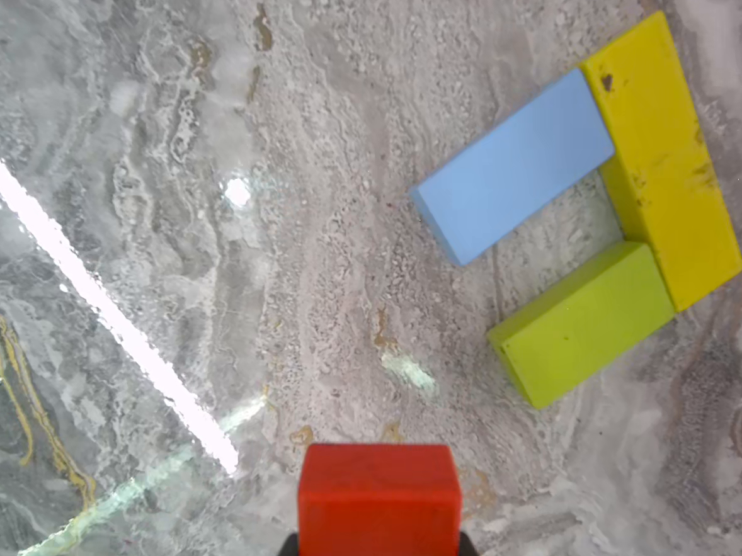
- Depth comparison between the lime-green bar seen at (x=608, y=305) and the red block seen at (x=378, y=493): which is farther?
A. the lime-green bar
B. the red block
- A
